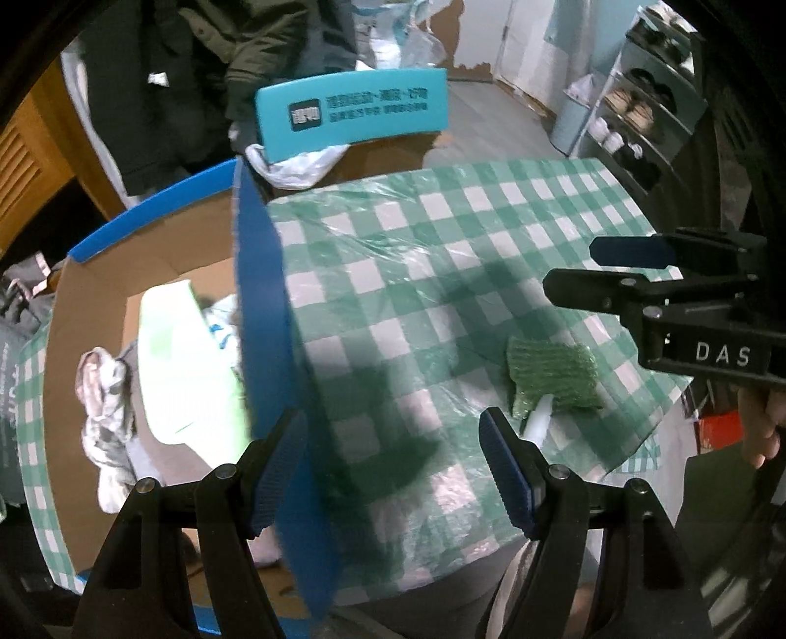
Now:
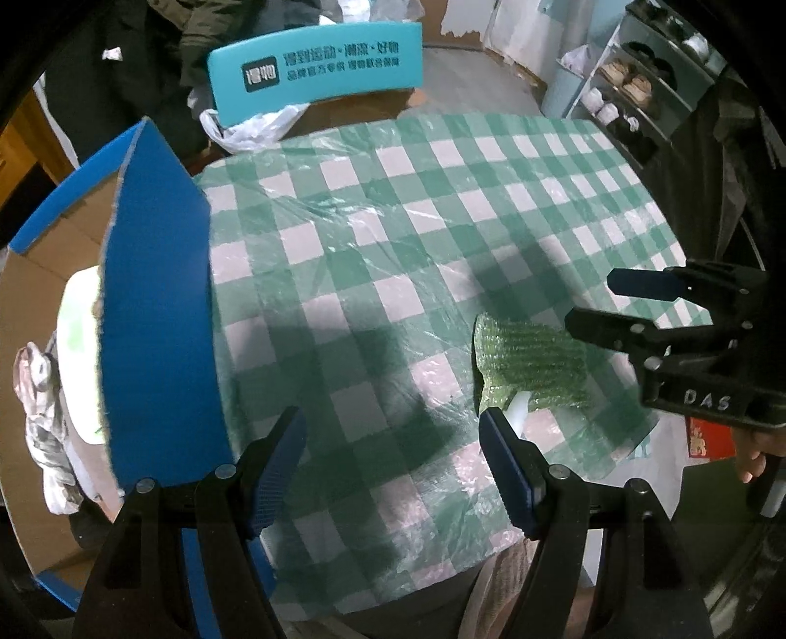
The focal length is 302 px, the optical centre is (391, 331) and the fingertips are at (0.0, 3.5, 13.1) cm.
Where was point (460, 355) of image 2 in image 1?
[496, 368]
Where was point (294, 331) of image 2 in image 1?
[365, 348]
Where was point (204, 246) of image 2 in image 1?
[280, 274]
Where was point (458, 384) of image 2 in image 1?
[495, 391]
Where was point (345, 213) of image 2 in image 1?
[398, 251]
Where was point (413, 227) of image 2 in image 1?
[454, 264]
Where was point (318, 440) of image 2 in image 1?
[385, 439]
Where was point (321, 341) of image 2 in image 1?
[386, 357]
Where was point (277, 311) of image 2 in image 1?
[349, 331]
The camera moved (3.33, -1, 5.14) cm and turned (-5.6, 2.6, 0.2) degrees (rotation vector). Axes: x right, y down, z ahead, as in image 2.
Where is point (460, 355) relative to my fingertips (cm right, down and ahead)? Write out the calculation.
Match in image 1: (496, 368)
Lens distortion: too large to triangulate
Depth by eye ≈ 22.1 cm
Right of the camera = (x - centre x) · depth / focal length = (460 - 391) · 22.1 / 302 = 5.0 cm
Down from the camera = (y - centre y) · depth / focal length = (355 - 331) · 22.1 / 302 = 1.8 cm
From the fingertips = (right, down, depth) - fingertips = (5.0, 1.8, 22.1) - (0.0, 3.5, 13.1) = (5.0, -1.7, 9.0) cm
Between the fingers? no
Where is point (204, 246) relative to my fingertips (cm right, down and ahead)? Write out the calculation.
Match in image 1: (280, 274)
Lens distortion: too large to triangulate
Depth by eye ≈ 19.3 cm
Right of the camera ≈ -14.3 cm
Down from the camera ≈ -6.5 cm
From the fingertips = (right, down, depth) - fingertips = (-14.3, -6.5, 19.3) - (0.0, 3.5, 13.1) = (-14.3, -10.0, 6.2) cm
Between the fingers? no
